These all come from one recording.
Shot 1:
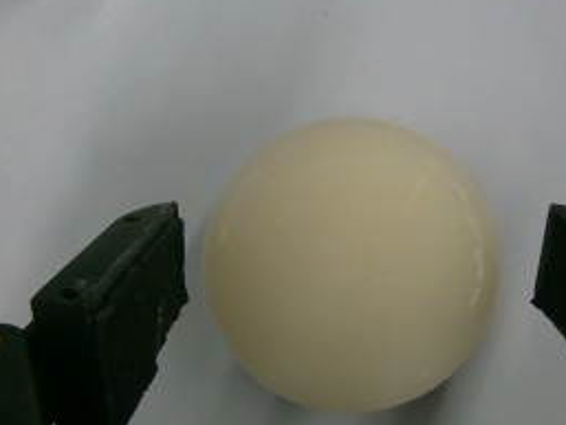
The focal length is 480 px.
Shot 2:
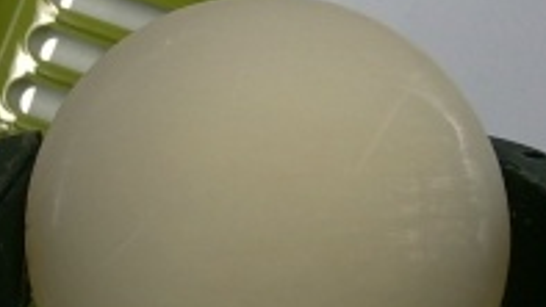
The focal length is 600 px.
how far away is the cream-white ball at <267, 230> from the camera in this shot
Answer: 3.0 in
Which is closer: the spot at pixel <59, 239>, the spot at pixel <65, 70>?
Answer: The spot at pixel <59, 239>
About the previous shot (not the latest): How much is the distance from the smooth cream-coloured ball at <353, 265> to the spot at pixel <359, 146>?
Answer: 1.0 in
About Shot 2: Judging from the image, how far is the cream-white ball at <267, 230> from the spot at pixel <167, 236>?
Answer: 0.5 in
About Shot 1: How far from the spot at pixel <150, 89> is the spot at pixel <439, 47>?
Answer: 3.5 in
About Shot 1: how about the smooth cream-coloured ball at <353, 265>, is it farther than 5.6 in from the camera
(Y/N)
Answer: N
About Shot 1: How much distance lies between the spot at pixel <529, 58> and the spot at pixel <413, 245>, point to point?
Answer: 3.1 in
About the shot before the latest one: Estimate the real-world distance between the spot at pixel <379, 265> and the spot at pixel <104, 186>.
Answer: 3.6 in
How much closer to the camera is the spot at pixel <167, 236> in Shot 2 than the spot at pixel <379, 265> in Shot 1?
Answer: 0.9 in
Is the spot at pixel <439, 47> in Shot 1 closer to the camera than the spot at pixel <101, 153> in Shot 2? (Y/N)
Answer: N
